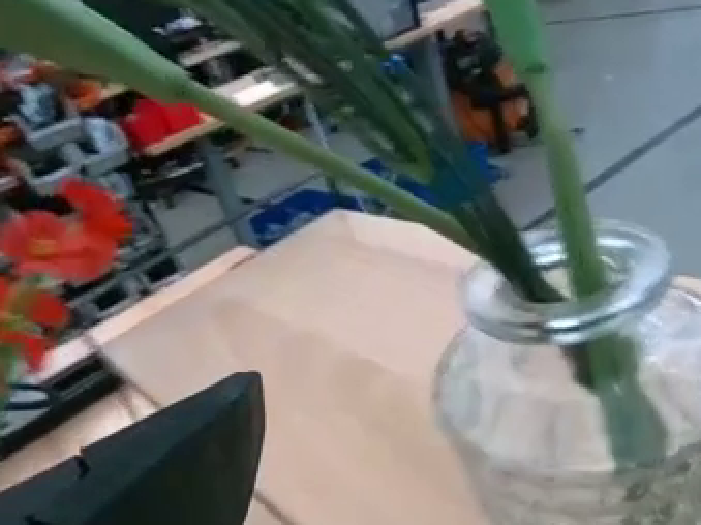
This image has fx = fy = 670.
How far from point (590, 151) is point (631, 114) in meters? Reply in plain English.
Measured point to point, point (631, 114) and point (590, 151) are 0.41 metres apart.
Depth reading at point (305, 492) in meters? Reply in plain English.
In camera coordinates, point (305, 492) has a depth of 0.25 metres.
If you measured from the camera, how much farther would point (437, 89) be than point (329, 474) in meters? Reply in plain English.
The additional distance from the camera to point (437, 89), beyond point (329, 474), is 2.92 metres.
